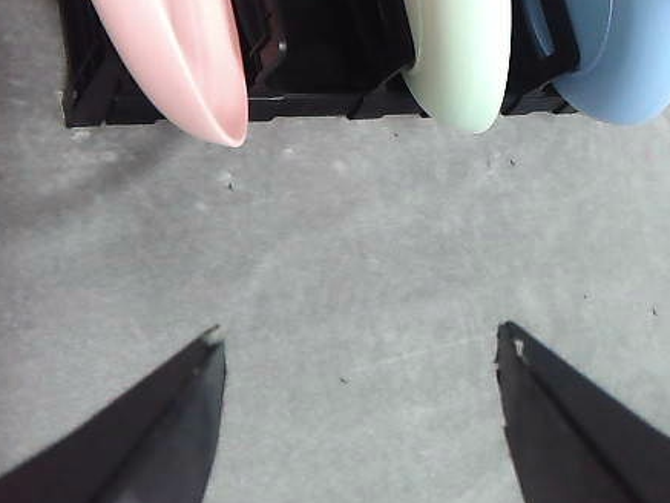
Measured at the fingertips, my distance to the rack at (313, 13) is 324 millimetres.
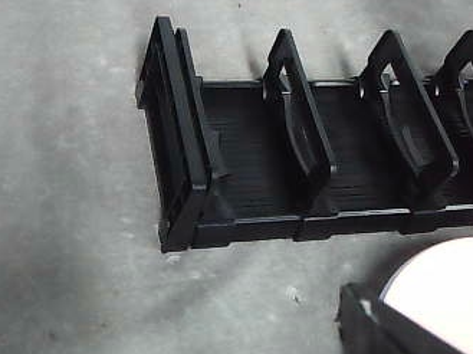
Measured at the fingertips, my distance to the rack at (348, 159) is 339 millimetres.
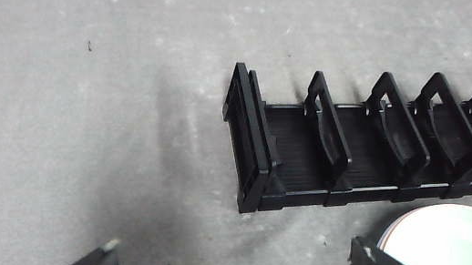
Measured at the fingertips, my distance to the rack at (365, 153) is 342 millimetres.
